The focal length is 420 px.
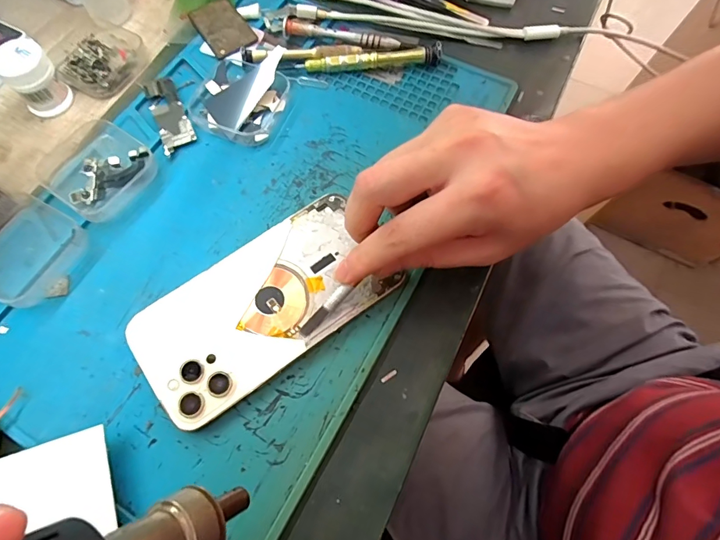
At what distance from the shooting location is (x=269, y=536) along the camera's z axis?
20.5cm

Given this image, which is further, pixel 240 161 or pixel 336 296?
pixel 240 161

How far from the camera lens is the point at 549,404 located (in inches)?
18.65

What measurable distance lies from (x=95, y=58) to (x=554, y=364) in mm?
552

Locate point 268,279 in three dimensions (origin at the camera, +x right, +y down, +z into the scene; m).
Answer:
(-0.057, 0.006, 0.251)

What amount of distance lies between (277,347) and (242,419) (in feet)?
0.143

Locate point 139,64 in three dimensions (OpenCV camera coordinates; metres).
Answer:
(-0.181, -0.168, 0.324)

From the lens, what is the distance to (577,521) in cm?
33.4

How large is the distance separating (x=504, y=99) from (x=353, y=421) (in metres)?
0.257

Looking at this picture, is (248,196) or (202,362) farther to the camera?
(248,196)

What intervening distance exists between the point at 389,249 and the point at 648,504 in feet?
0.889

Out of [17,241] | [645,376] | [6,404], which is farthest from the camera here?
[645,376]

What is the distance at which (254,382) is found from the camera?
0.228 m

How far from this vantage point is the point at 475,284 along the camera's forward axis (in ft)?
0.873

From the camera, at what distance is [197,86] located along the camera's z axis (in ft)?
1.026

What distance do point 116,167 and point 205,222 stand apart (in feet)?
0.244

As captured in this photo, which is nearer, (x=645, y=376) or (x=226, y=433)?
(x=226, y=433)

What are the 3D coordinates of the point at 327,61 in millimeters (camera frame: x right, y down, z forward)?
(-26, -160, 319)

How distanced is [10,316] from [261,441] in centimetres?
17.3

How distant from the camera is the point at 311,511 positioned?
0.701ft

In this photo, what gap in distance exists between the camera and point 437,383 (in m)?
0.243

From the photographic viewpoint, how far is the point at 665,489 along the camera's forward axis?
30.0cm

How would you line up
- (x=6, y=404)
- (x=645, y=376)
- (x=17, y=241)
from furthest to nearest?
(x=645, y=376) > (x=17, y=241) > (x=6, y=404)
